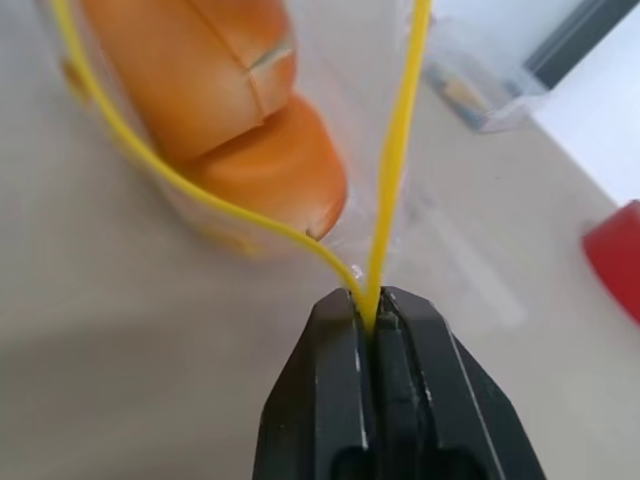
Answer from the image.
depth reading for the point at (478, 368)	6.7 cm
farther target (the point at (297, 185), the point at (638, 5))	the point at (638, 5)
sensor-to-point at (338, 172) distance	15.4 cm
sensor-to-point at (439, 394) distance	6.2 cm
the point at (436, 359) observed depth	6.7 cm
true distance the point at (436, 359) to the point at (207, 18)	9.7 cm
